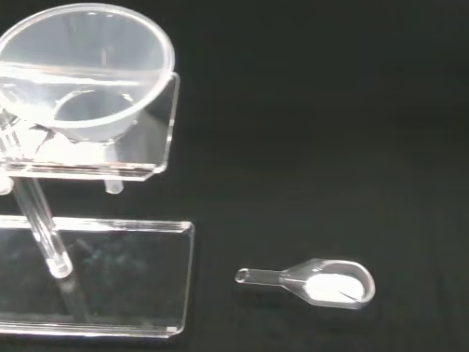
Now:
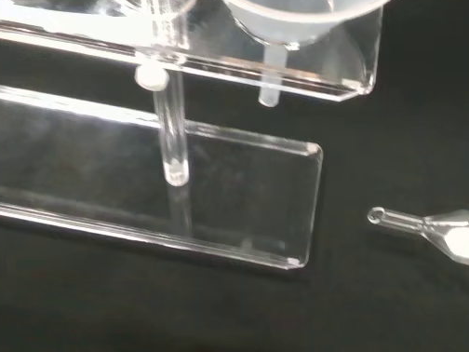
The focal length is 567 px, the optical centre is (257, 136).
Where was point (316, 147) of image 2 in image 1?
[189, 224]
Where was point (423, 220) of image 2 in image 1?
[282, 273]
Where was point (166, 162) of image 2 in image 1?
[48, 258]
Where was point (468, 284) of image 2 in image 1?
[327, 323]
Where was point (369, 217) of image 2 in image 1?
[237, 278]
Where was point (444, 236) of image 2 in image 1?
[303, 284]
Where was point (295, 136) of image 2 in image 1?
[171, 217]
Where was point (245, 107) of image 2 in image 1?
[125, 198]
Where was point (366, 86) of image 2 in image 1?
[160, 165]
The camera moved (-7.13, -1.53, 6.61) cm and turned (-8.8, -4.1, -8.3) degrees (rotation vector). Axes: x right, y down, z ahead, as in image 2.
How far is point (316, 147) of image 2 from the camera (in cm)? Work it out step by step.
Match in image 1: (189, 224)
Lens distortion: small
With the camera's turn undone = (189, 224) rotated by (8.8, 4.1, 8.3) degrees = (225, 129)
Shift in x = 225 - 316 = -91 px
Pixels from centre = 225 - 257 = -32 px
Depth = (focal length * move right - pixels from centre * move ahead) / shift = (567 * (-7.13) - (-32) * 6.61) / (-91) = (-4042.71 - (-211.52)) / (-91) = -3831.19 / (-91) = 42.1 cm
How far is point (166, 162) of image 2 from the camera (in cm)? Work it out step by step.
Match in image 1: (48, 258)
Lens distortion: small
With the camera's turn undone = (48, 258) rotated by (8.8, 4.1, 8.3) degrees = (87, 140)
Shift in x = 87 - 166 = -79 px
Pixels from centre = 87 - 257 = -170 px
Depth = (focal length * move right - pixels from centre * move ahead) / shift = (567 * (-7.13) - (-170) * 6.61) / (-79) = (-4042.71 - (-1123.7)) / (-79) = -2919.01 / (-79) = 36.9 cm
